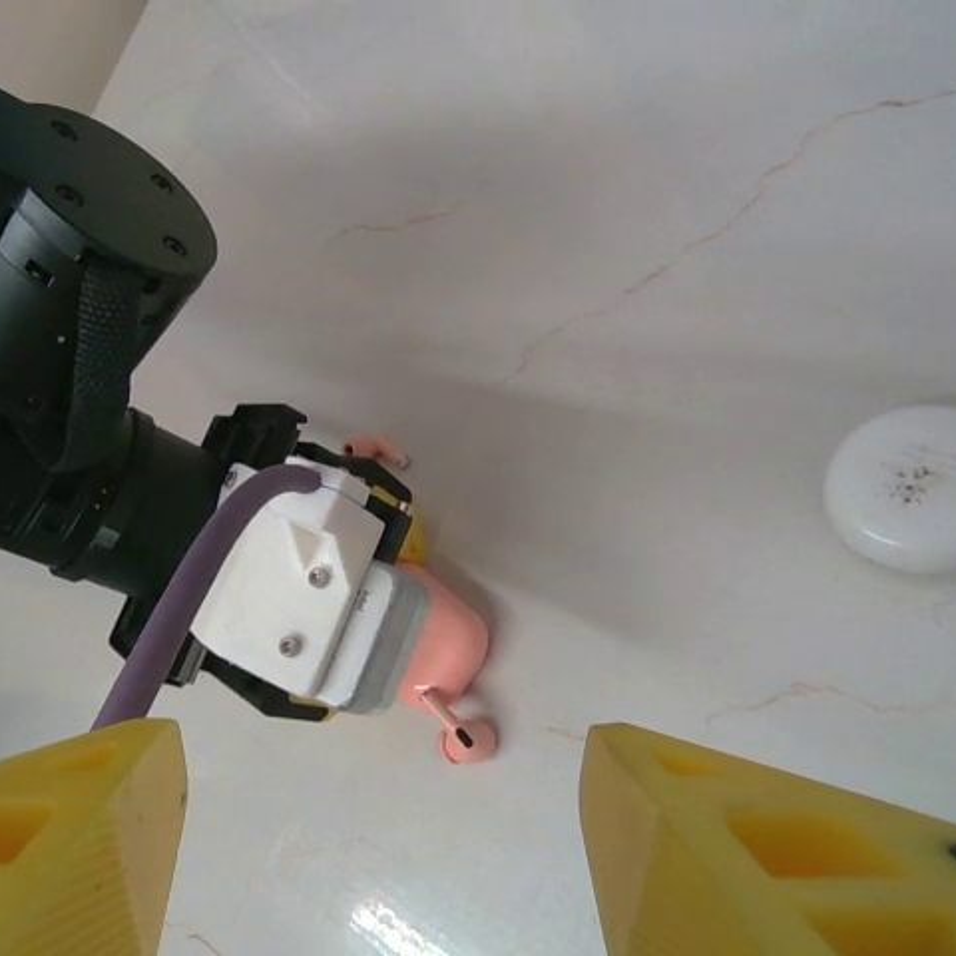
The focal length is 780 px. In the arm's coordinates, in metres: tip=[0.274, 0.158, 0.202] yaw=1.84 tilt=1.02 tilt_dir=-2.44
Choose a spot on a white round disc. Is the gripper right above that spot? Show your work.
White round disc: pixel (919, 488)
Where the gripper would land: (735, 801)
Offset right in the picture ≈ 0.067 m
Offset up in the picture ≈ 0.081 m
Picture right, in the arm's axes = (cos(yaw), sin(yaw)) = (cos(1.84), sin(1.84)) = (-0.266, 0.964)
Picture up, in the arm's axes = (-sin(yaw), cos(yaw)) = (-0.964, -0.266)
Move = offset right × picture right + offset up × picture up = 0.067 × (-0.266, 0.964) + 0.081 × (-0.964, -0.266) = (-0.096, 0.043) m
Target = tip + move = (0.274, 0.158) + (-0.096, 0.043) = (0.178, 0.201) m
Length of the move = √((-0.096)² + 0.043²) = 0.105 m
Lined up (within 0.02 m)? 0.105 ≥ 0.02, so no
